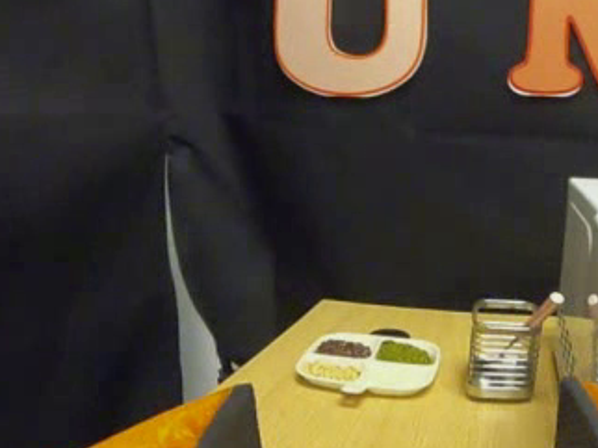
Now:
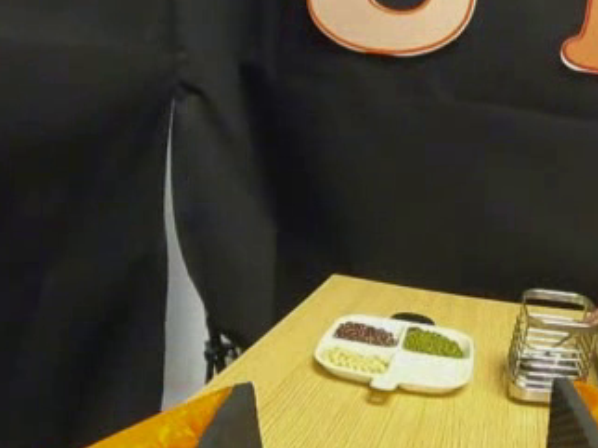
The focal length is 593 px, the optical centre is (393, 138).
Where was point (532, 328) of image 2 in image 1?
[483, 333]
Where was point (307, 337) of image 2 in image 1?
[292, 354]
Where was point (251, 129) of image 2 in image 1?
[239, 172]
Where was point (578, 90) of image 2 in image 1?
[529, 112]
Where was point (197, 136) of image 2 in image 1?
[191, 184]
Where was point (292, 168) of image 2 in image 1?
[279, 205]
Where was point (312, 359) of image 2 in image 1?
[294, 372]
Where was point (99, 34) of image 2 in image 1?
[90, 99]
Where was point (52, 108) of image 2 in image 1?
[56, 170]
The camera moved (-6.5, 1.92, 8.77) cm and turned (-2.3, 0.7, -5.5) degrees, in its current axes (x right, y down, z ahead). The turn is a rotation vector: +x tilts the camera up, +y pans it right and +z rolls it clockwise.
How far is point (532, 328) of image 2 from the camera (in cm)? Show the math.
In image 1: (483, 333)
Lens distortion: too large to triangulate
Depth by eye ~ 56.7 cm
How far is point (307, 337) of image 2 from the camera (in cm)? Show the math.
In image 1: (292, 354)
Lens distortion: too large to triangulate
Depth by eye ~ 60.1 cm
